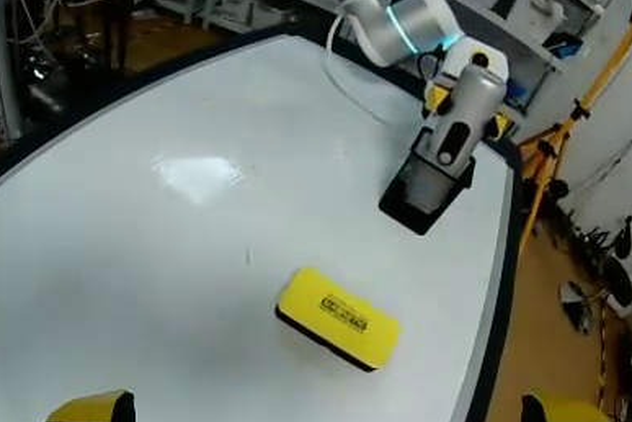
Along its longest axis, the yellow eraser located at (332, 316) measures 4.4 inches.
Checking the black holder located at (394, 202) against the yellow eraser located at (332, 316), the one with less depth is the yellow eraser.
